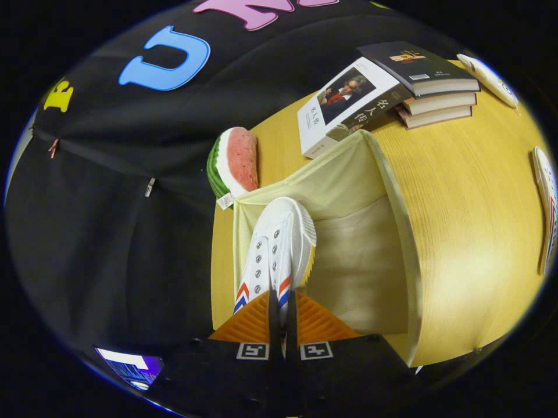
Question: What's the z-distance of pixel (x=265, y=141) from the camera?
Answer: 0.617 metres.

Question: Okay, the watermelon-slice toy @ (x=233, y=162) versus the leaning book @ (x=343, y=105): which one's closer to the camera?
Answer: The leaning book.

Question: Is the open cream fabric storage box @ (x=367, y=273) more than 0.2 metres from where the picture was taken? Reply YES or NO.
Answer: YES.

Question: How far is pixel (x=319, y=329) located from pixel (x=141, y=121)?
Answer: 0.967 metres.

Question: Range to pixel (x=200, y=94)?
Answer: 0.553 metres.

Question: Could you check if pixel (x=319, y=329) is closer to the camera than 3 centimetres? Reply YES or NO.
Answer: NO.

